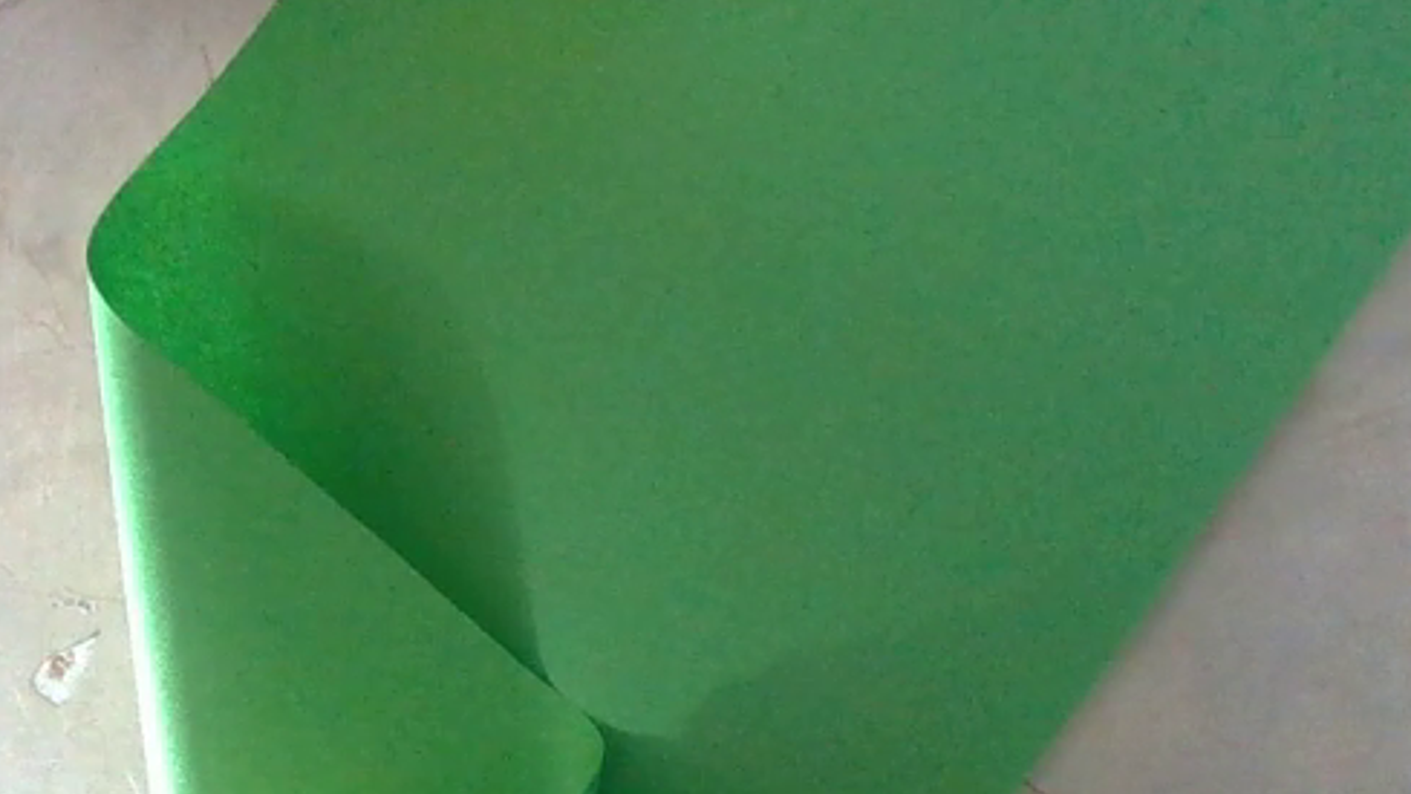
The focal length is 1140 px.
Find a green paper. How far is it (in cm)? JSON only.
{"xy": [792, 275], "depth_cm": 8.9}
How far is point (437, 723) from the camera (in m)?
0.099
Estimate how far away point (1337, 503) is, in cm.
7.8
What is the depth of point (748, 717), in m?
0.090
